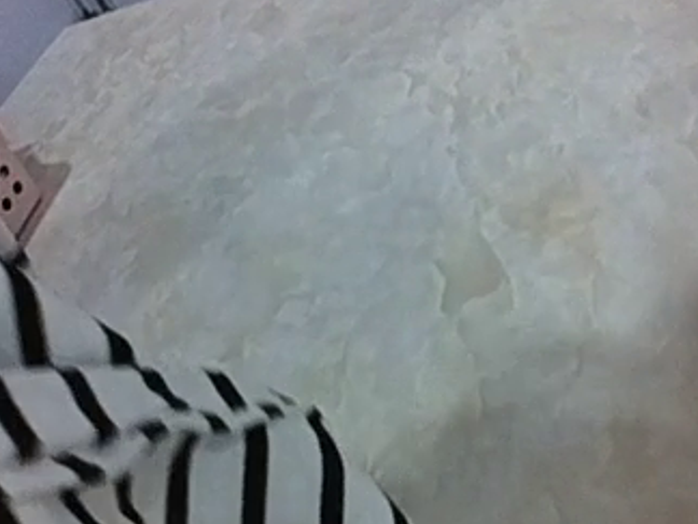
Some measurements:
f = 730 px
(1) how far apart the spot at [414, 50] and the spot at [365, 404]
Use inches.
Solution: 9.2 inches
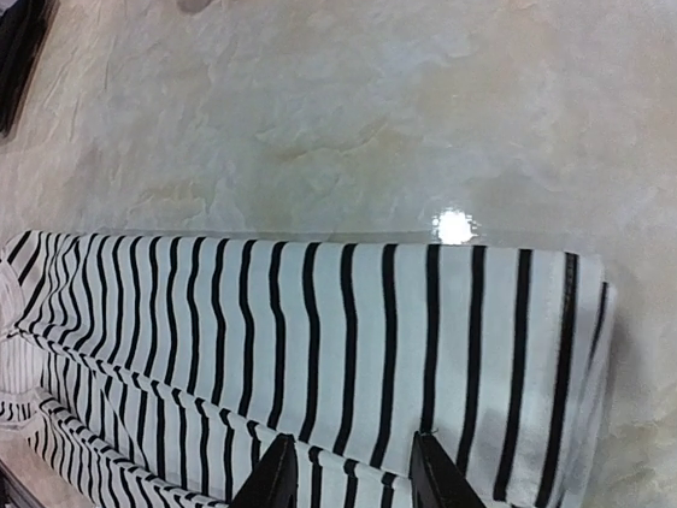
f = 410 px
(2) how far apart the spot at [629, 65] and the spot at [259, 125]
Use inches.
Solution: 7.6 inches
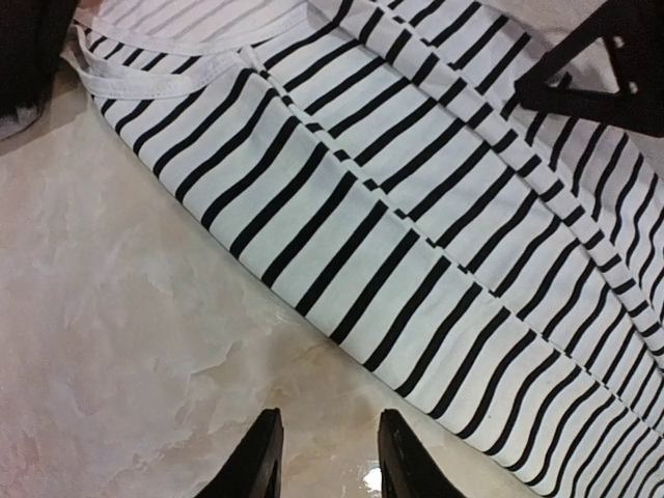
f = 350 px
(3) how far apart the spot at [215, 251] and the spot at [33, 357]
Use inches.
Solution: 4.9 inches
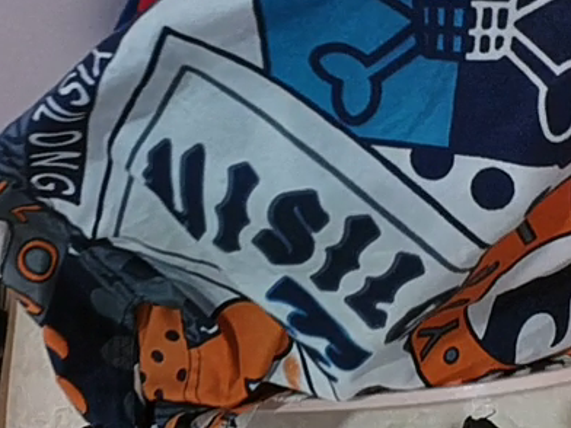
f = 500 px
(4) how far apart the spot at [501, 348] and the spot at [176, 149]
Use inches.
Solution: 6.1 inches
